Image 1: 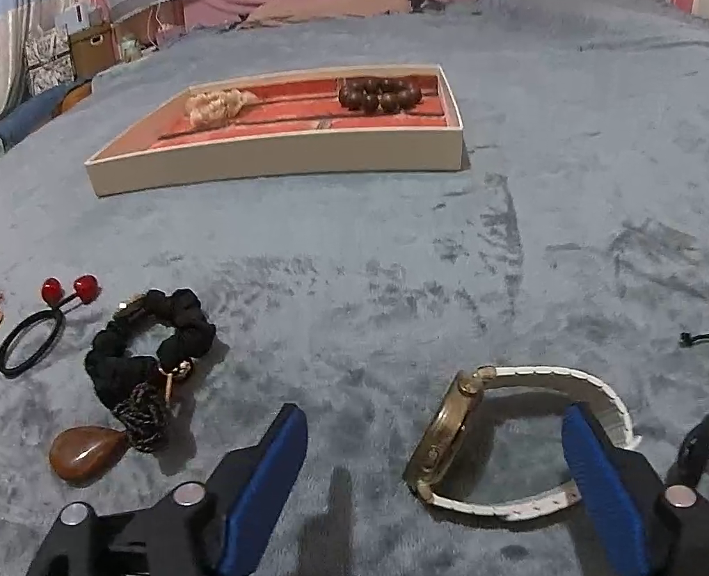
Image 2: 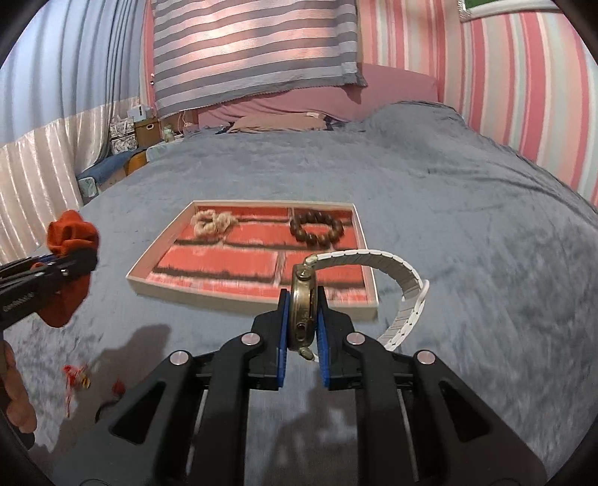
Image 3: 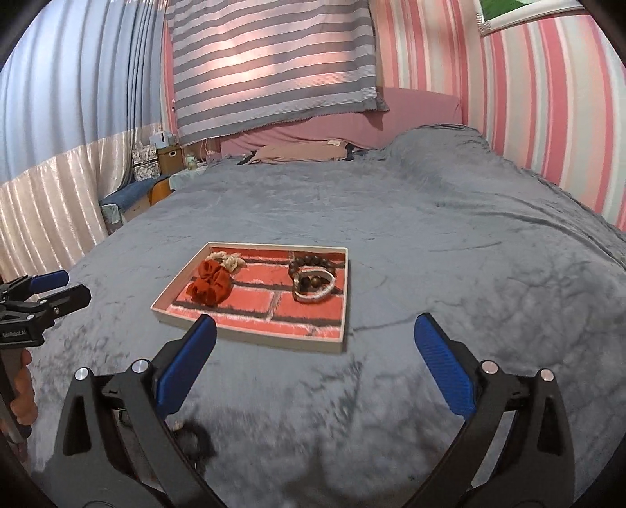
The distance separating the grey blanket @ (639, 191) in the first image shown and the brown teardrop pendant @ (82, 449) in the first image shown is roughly 36.4 cm.
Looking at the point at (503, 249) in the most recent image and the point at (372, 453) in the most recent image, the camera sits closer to the point at (372, 453) in the most recent image.
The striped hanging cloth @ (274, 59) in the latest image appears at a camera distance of 140.7 cm.
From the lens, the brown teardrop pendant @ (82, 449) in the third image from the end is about 14.4 cm away.
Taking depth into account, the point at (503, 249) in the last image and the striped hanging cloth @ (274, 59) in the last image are 189.7 cm apart.
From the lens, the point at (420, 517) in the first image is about 12.8 cm away.
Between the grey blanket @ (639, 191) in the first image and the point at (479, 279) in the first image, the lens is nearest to the point at (479, 279) in the first image.
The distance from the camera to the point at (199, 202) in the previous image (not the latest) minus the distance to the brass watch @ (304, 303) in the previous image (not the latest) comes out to 35.6 cm.
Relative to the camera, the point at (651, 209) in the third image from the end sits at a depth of 23.7 cm.
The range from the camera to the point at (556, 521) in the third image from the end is 11.9 cm.
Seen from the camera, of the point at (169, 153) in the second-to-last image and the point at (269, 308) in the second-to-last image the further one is the point at (169, 153) in the second-to-last image.
